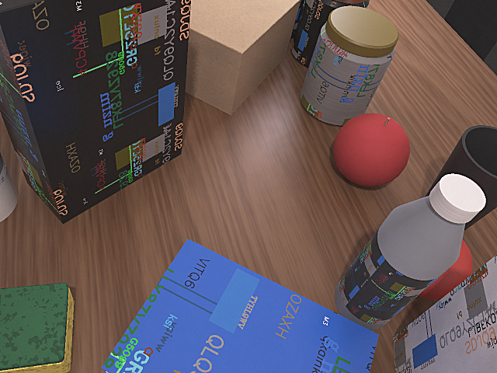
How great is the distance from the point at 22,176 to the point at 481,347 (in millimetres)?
414

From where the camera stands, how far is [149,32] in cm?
32.5

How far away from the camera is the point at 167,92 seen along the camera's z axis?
1.271 ft

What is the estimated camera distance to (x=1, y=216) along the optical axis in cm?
38.7

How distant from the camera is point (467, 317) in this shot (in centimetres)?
28.2

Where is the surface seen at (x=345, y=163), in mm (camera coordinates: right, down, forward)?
(103, -24, 457)

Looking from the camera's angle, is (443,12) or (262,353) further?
(443,12)

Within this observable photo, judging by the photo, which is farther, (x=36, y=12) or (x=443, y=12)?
(x=443, y=12)

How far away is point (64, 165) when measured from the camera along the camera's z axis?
34.9 centimetres

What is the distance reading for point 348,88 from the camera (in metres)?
0.495

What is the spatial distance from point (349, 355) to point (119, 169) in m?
0.262

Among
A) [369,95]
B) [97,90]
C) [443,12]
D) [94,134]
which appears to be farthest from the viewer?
[443,12]

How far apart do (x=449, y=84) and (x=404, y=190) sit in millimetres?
251

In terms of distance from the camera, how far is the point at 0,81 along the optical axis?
11.77 inches

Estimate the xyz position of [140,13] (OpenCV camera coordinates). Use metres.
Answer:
(-0.077, -0.123, 0.307)

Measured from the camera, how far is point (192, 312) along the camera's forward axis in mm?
350

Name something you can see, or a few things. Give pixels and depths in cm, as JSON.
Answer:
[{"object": "book", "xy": [235, 325], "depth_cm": 35.0}, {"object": "bottle", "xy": [408, 252], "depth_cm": 29.3}]

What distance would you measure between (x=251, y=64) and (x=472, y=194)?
12.10 inches
